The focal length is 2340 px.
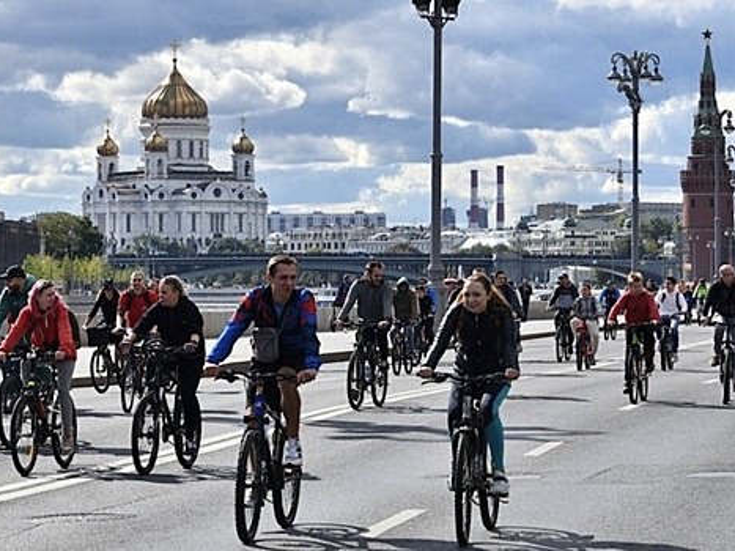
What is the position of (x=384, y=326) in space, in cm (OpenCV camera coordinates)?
(20, 60, 2766)

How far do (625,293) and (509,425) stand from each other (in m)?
5.53

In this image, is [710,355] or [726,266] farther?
[710,355]

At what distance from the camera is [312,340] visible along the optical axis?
1503 cm

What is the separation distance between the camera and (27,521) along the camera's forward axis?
1515 centimetres

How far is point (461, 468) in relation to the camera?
13800mm

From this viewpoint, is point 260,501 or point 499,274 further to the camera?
point 499,274

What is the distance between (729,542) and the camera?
45.6ft

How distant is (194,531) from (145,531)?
1.00 feet

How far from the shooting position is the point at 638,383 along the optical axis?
28.0 meters

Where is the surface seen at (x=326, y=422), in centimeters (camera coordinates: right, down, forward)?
(-43, 155, 2460)

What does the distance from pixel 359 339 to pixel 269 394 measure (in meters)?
12.3

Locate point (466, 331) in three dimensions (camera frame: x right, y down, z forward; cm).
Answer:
(63, 35, 1481)

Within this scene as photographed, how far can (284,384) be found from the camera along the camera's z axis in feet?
48.8

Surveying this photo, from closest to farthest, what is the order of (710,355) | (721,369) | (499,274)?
(721,369)
(499,274)
(710,355)

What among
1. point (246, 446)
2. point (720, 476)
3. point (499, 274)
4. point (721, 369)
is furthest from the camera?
point (499, 274)

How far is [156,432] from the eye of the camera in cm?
1841

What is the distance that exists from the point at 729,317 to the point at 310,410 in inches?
214

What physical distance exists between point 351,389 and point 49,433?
329 inches

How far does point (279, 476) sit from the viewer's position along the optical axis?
14482 mm

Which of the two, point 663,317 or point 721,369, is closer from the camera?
point 721,369

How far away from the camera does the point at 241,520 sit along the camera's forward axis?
1376cm

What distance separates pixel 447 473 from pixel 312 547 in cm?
480
